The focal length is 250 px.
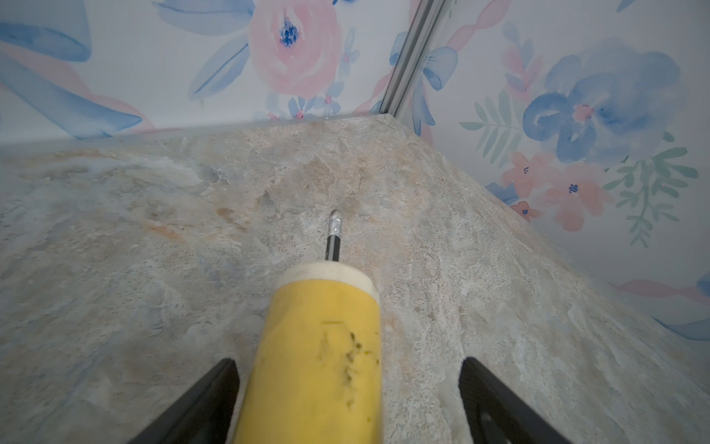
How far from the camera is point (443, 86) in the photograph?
1.485ft

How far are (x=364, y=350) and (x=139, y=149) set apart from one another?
0.257 m

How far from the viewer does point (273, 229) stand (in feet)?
0.693

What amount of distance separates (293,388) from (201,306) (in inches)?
4.47

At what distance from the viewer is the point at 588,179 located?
0.359 meters

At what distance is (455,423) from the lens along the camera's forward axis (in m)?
0.160

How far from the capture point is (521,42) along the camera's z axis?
14.21 inches

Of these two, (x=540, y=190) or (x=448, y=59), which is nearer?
(x=540, y=190)

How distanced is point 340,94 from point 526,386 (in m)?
0.421

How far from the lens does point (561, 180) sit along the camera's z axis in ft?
1.251

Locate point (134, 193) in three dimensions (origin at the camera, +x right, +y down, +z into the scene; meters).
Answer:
(-0.165, -0.023, 0.190)

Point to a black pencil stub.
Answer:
(333,234)

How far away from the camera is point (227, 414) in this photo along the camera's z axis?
8.5 centimetres

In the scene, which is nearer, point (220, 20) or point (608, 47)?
point (220, 20)

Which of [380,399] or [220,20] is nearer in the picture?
[380,399]

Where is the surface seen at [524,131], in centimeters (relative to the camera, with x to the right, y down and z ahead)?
(27.7, -13.9, 39.3)

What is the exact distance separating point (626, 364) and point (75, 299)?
0.455 m

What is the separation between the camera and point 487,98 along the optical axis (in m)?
0.412
